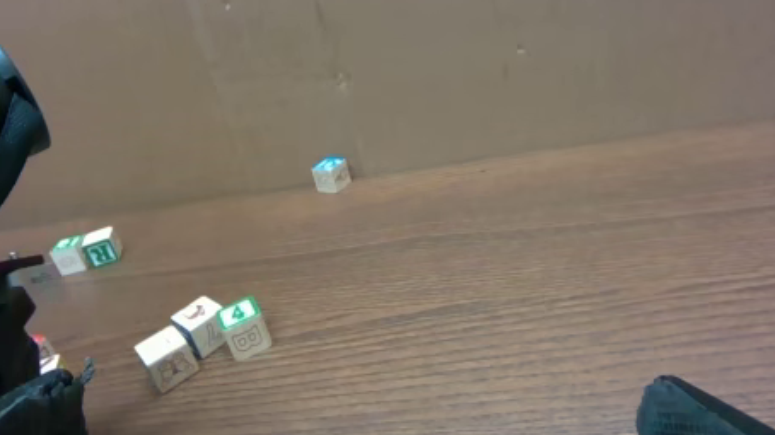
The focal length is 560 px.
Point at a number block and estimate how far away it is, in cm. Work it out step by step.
Pixel: (241, 321)
Edges: (233, 304), (257, 351)
Size in the image = sqrt((257 - 233)^2 + (351 - 304)^2) = 53 px
Physical size ≈ 3.9 cm
Distance from the camera = focal length * physical size / size in the image = 560 * 3.9 / 53 = 41.2 cm
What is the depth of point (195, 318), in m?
0.411
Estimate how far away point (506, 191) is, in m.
0.538
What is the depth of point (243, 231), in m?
0.597
